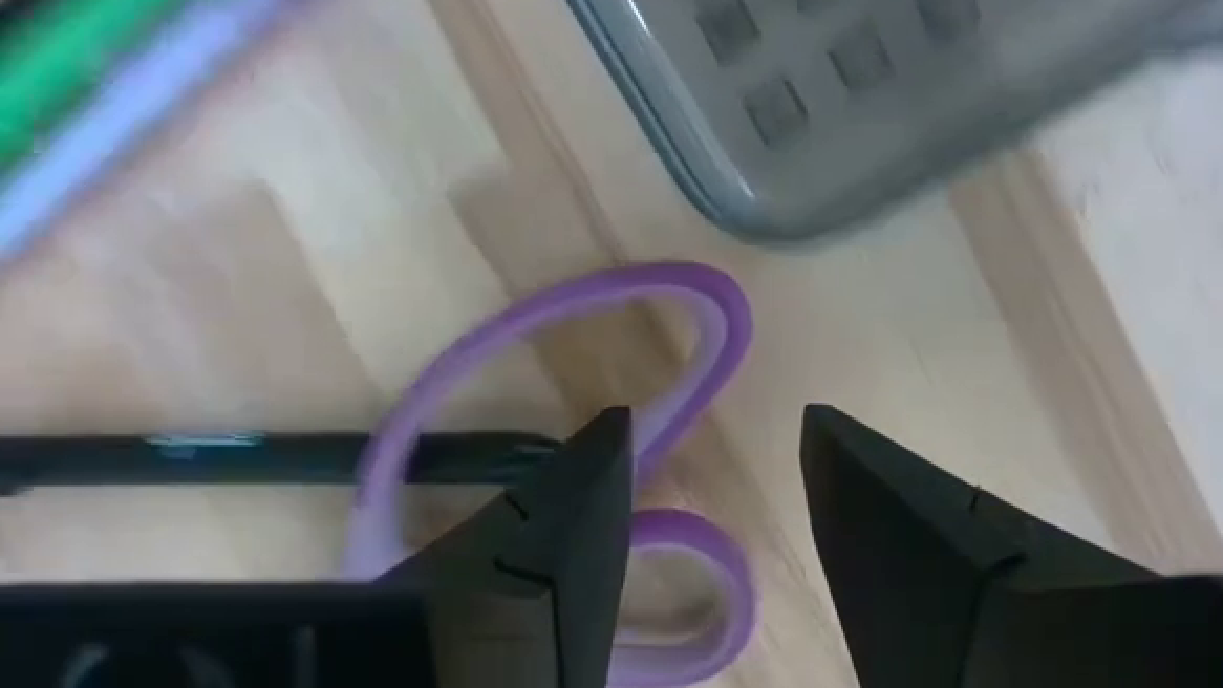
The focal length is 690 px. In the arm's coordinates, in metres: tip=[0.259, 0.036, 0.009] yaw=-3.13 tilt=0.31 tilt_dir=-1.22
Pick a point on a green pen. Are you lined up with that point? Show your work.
Green pen: pixel (99, 13)
Where the gripper would land: (731, 417)
Offset right in the image: about -0.114 m
Offset up in the image: about 0.073 m
Image right, in the arm's axes = (cos(yaw), sin(yaw)) = (cos(-3.13), sin(-3.13)) = (-1.000, -0.012)
Image up, in the arm's axes = (-sin(yaw), cos(yaw)) = (0.012, -1.000)
Move = offset right * image right + offset up * image up = -0.114 * (-1.000, -0.012) + 0.073 * (0.012, -1.000) = (0.115, -0.072) m
Target = tip + move = (0.259, 0.036) + (0.115, -0.072) = (0.374, -0.036) m
Distance to move = sqrt(0.115^2 + (-0.072)^2) = 0.136 m
Lined up (within 0.02 m)? 0.136 >= 0.02, so no
